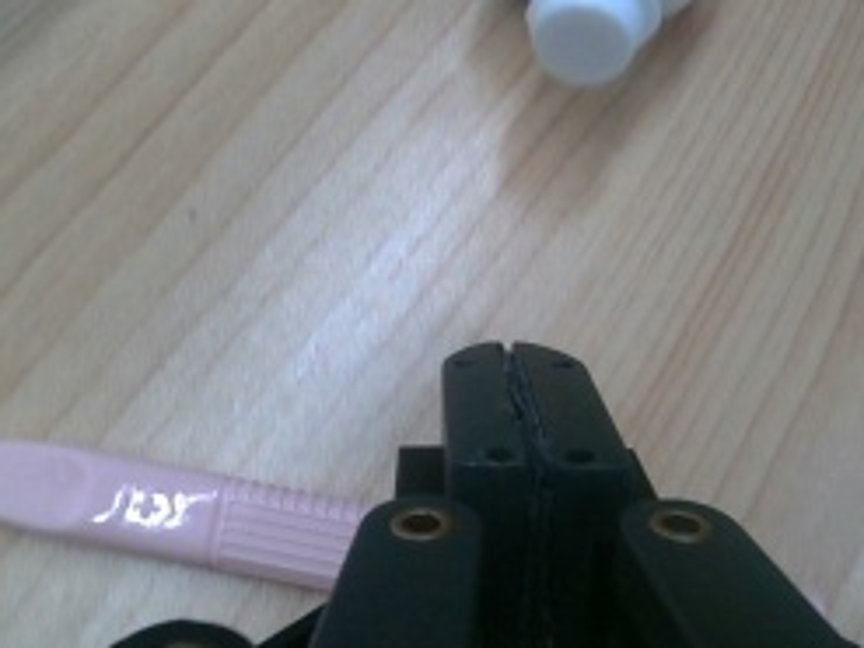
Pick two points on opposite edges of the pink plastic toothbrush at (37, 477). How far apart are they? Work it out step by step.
Actual size ≈ 1.2 cm
Endpoints: (27, 527), (44, 445)
Size in the image = √((44 − 27)² + (527 − 445)²) = 84 px
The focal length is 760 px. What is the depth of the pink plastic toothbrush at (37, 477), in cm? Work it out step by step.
Depth = focal length × actual size ÷ size in the image = 760 × 1.2 ÷ 84 = 10.9 cm
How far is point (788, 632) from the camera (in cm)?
6.1
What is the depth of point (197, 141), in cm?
12.5
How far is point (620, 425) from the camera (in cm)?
11.9
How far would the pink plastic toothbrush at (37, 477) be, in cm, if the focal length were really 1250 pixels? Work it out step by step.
Depth = focal length × actual size ÷ size in the image = 1250 × 1.2 ÷ 84 = 17.9 cm
